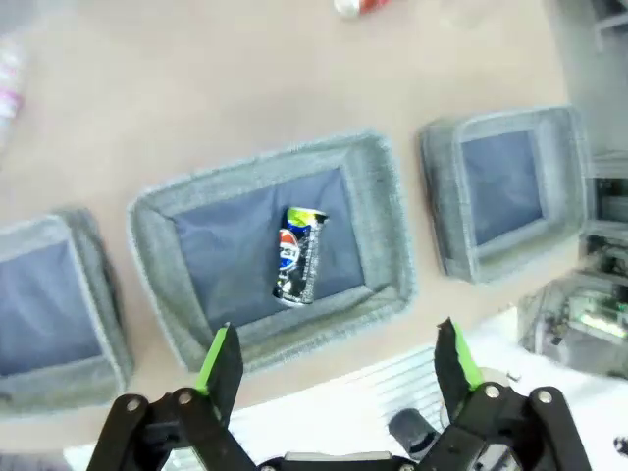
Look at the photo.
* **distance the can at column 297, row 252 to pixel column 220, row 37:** 28 centimetres
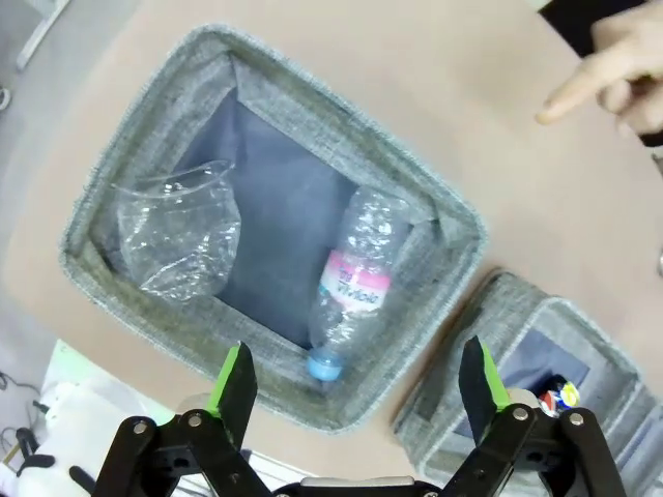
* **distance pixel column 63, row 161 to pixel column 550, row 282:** 54 centimetres
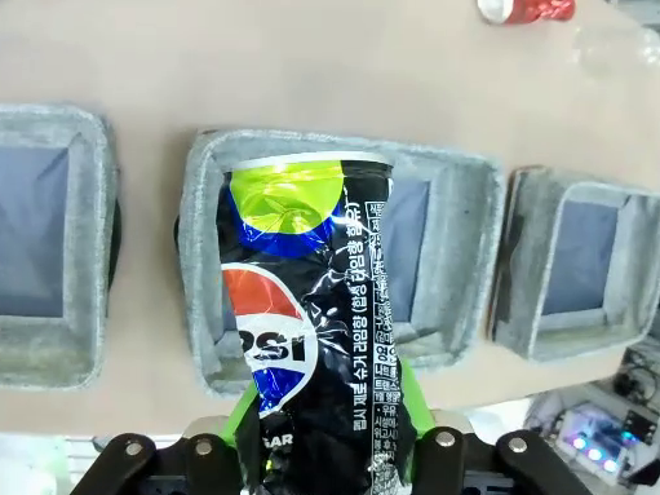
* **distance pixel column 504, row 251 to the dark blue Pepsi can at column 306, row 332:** 47 centimetres
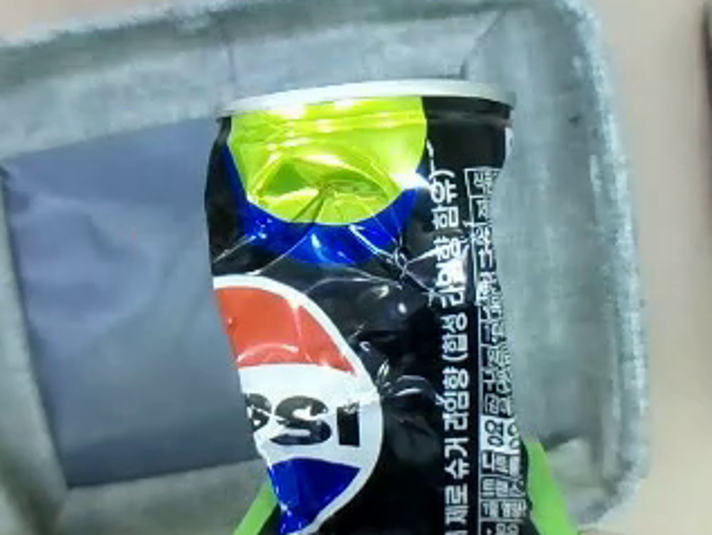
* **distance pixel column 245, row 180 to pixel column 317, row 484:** 5 centimetres
